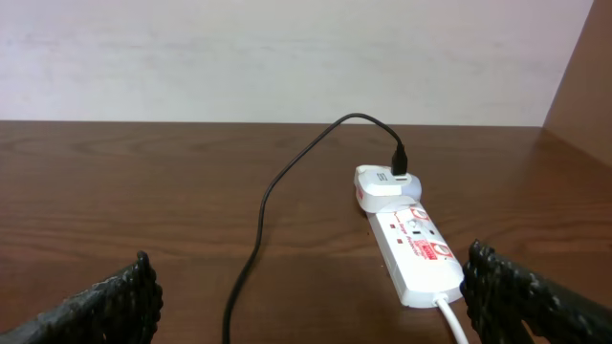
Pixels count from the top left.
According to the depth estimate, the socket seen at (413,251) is 29.5 cm from the camera.
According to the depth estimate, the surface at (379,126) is 61.9 cm from the camera.
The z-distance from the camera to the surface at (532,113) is 63.8 cm.
